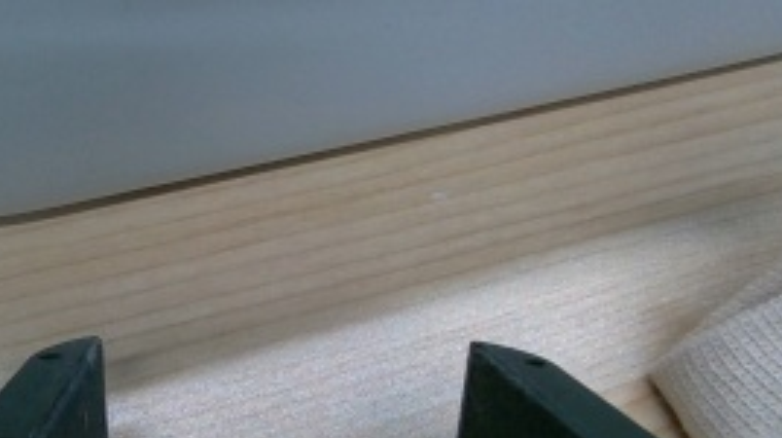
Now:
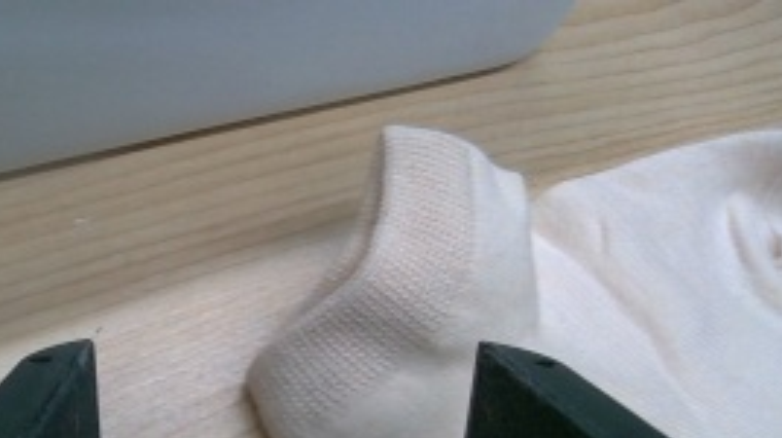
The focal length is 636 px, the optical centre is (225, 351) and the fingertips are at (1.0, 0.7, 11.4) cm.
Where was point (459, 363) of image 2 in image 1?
out of view
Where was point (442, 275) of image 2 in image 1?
out of view
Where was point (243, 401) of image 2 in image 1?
[645, 398]
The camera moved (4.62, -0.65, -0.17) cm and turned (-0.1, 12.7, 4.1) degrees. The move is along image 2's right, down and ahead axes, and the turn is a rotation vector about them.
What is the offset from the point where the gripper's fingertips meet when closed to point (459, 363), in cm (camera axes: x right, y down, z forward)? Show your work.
Match in image 1: out of view, so can't triangulate
Estimated depth ≈ 12.6 cm
Right of the camera = (x − centre x) × depth ÷ focal length = (459 − 225) × 12.6 ÷ 636 = 4.6 cm
Down from the camera = (y − centre y) × depth ÷ focal length = (363 − 351) × 12.6 ÷ 636 = 0.2 cm
Offset = (right, down, depth) − fingertips = (4.6, 0.2, 12.6) − (1.0, 0.7, 11.4) = (3.6, -0.5, 1.2) cm
Would closing now pinch that exact spot? maybe
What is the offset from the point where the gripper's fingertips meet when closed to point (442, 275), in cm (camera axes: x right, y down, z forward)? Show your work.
Match in image 1: out of view, so can't triangulate
Estimated depth ≈ 12.4 cm
Right of the camera = (x − centre x) × depth ÷ focal length = (442 − 225) × 12.4 ÷ 636 = 4.2 cm
Down from the camera = (y − centre y) × depth ÷ focal length = (275 − 351) × 12.4 ÷ 636 = -1.5 cm
Offset = (right, down, depth) − fingertips = (4.2, -1.5, 12.4) − (1.0, 0.7, 11.4) = (3.2, -2.2, 1.0) cm
Would closing now pinch that exact spot? no
